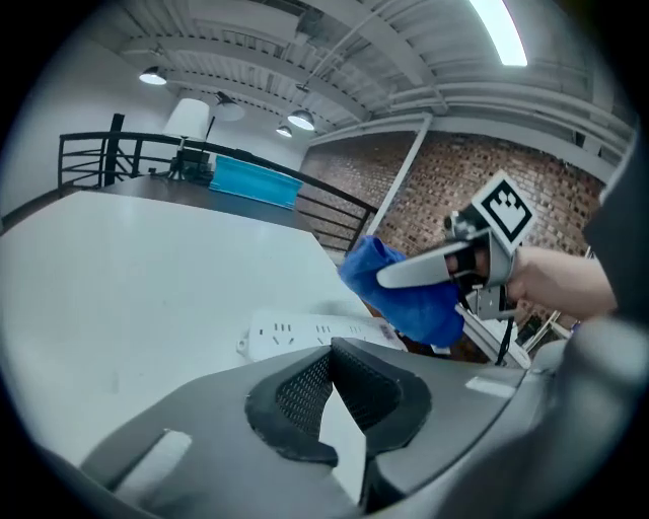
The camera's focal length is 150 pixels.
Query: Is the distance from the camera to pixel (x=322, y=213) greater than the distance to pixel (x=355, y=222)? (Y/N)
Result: Y
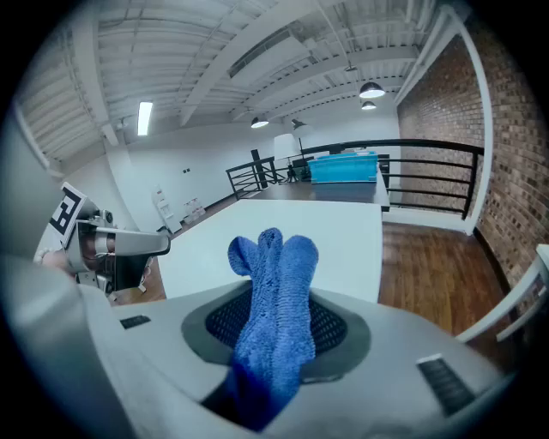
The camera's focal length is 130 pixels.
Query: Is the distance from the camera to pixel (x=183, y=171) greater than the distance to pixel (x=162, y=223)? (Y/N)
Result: Y
